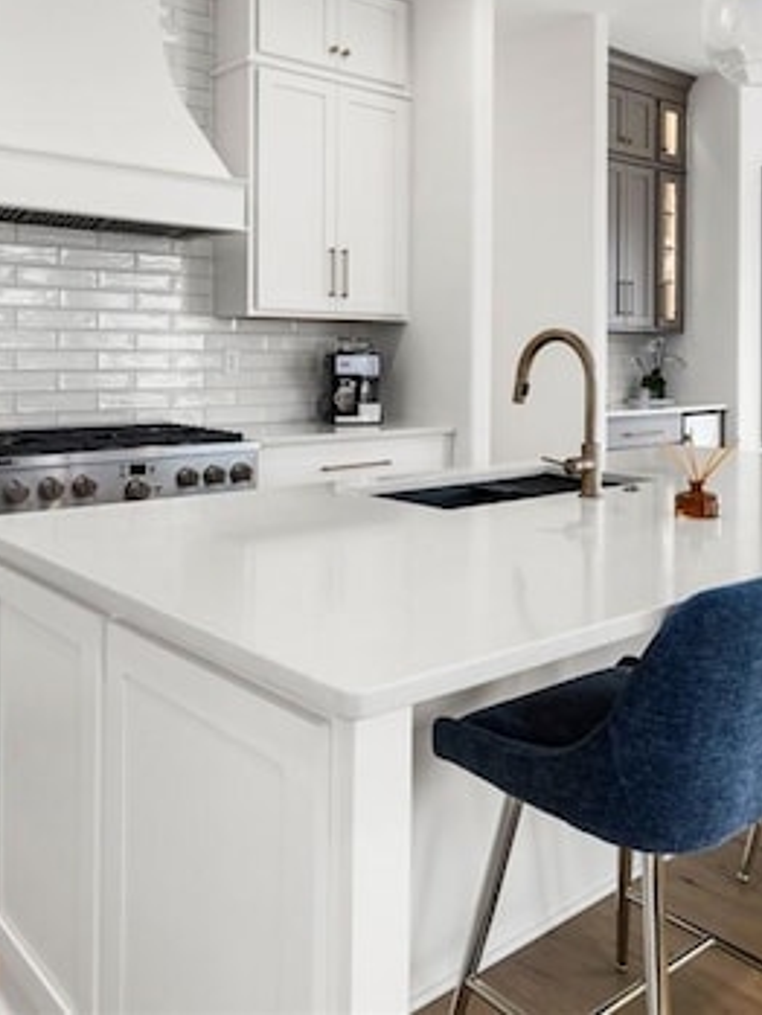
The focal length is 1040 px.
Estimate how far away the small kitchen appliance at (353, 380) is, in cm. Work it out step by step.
Opposite edges: (353, 344), (353, 426)
True span ~ 33.8 cm
Span in pixels = 426 - 344 = 82 px
Distance from the camera = focal length * true span / span in pixels = 1040 * 33.8 / 82 = 428.7 cm
